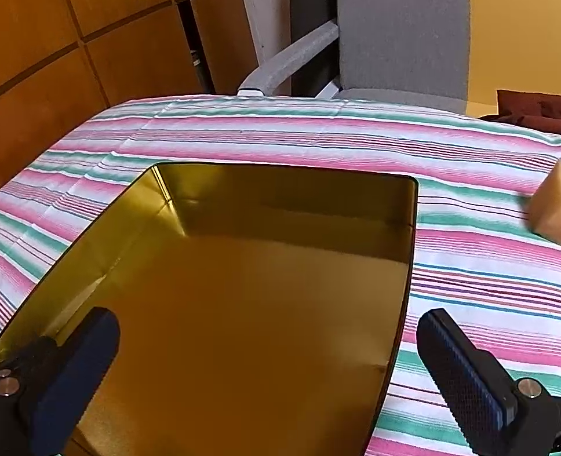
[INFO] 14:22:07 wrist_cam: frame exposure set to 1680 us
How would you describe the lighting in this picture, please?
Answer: Bright enough to see clearly
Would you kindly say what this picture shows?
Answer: It shows a robot gripper's dark fingers over an empty-looking gold-coloured container on a striped cloth, with a grey chair behind.
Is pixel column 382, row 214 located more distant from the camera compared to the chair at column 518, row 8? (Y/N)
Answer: N
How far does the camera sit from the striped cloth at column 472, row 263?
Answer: 247 millimeters
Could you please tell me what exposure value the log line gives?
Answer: The log line gives an exposure of 1680 us.
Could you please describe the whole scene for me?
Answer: A shiny gold-coloured open box or tray sits on a striped cloth in pink, green and white, with dark gripper fingers reaching in at the lower left and right. Behind the cloth there is a grey chair with an armrest, along with brown wooden panels and a yellow surface. Part of a tan object and some dark reddish-brown material can be seen at the right edge.
